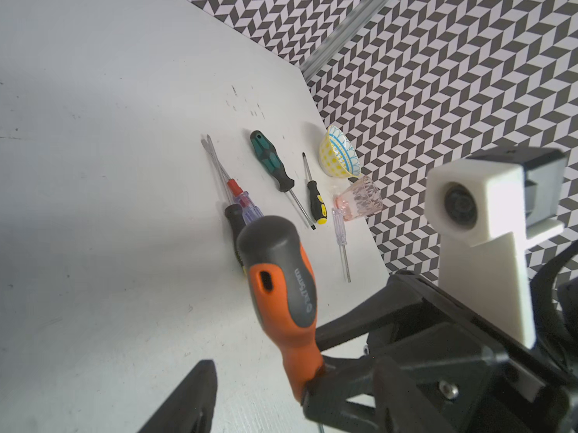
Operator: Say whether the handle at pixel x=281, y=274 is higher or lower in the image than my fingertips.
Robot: higher
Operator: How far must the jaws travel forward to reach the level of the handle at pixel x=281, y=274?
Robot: about 0.7 inches
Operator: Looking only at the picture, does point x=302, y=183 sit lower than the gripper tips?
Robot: no
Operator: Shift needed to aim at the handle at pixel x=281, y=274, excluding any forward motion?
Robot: right: 0.0 inches and up: 1.0 inches
